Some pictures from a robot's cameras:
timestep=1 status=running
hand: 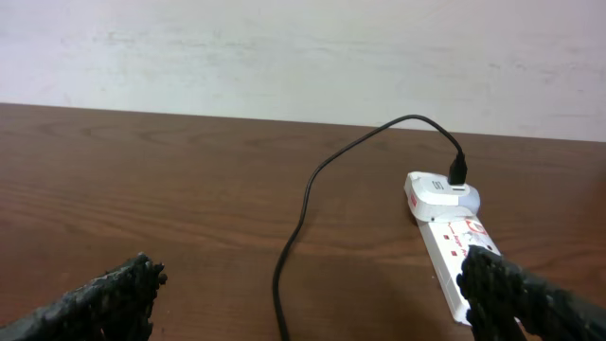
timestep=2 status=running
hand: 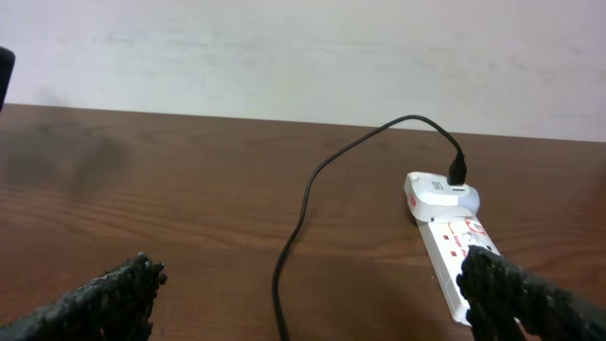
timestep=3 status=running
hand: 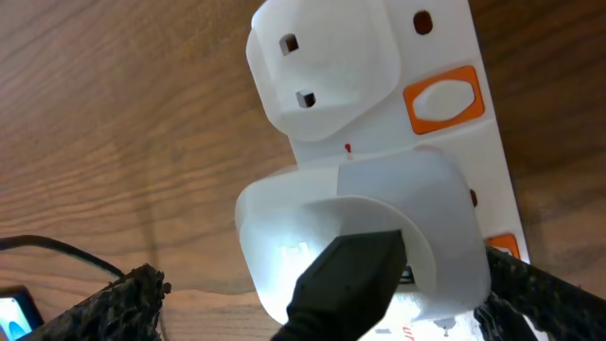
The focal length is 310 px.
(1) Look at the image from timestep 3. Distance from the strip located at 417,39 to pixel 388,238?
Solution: 2.3 inches
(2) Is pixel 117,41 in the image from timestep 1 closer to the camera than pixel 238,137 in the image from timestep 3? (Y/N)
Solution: N
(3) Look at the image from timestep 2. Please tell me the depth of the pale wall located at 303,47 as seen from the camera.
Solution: 21.6 inches
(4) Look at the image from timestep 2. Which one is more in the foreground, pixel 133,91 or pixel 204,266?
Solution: Pixel 204,266
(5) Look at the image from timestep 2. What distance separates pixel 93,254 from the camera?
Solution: 12.3 inches
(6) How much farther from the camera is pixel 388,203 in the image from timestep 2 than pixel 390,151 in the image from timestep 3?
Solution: 11.6 inches
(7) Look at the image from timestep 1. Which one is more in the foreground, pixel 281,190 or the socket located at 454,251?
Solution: The socket located at 454,251
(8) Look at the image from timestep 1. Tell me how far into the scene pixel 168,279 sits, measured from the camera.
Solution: 11.4 inches
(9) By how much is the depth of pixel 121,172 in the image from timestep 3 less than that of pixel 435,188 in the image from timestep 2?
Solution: 5.2 inches
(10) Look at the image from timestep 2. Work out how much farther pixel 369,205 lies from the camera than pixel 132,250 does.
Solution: 2.9 inches
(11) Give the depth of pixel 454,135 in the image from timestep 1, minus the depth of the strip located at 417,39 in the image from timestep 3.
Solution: 19.2 inches
